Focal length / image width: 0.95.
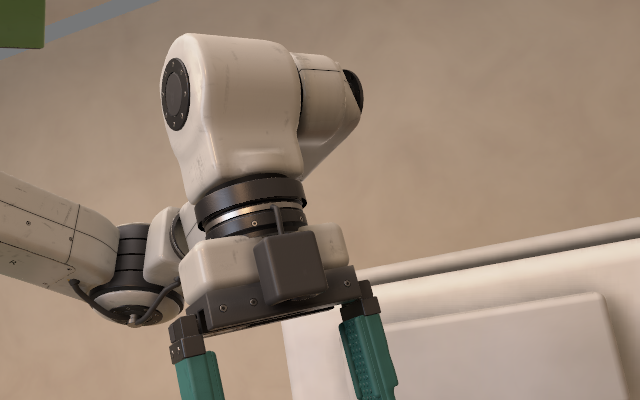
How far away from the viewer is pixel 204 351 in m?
0.326

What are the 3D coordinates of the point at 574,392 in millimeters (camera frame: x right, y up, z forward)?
(318, -241, 760)

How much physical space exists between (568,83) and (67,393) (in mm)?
2721

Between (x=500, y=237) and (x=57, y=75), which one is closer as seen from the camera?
(x=500, y=237)

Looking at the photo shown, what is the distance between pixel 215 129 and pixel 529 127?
2.258 metres

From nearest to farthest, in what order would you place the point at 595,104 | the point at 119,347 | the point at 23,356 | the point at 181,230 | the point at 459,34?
1. the point at 181,230
2. the point at 595,104
3. the point at 459,34
4. the point at 119,347
5. the point at 23,356

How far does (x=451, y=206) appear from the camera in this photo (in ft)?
8.157

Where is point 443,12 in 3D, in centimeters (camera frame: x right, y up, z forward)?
(52.6, 79.9, 259.3)

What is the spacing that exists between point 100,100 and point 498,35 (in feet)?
6.559

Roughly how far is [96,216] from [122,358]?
2.560 m

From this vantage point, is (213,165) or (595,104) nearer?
(213,165)

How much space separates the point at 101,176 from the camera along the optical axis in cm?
311.0

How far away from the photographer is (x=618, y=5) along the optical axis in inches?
92.78

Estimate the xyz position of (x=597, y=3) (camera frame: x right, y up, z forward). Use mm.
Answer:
(1088, 770, 2384)

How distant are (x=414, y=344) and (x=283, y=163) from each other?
0.533 metres

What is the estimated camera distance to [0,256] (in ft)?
1.804

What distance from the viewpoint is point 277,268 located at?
1.073 feet

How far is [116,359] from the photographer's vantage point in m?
2.951

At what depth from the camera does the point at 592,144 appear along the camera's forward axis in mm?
2331

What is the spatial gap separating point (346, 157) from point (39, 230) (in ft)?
7.083

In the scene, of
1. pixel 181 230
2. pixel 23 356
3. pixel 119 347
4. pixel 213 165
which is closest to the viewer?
pixel 213 165

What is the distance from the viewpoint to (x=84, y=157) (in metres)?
3.161

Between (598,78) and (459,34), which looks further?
(459,34)
